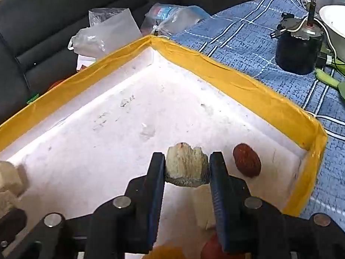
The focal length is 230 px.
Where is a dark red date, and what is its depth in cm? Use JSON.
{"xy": [246, 158], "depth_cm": 17.5}
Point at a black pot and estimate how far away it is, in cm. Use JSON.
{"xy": [297, 52], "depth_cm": 24.3}
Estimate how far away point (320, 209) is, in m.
0.147
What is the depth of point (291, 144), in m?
0.186
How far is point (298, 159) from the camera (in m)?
0.181
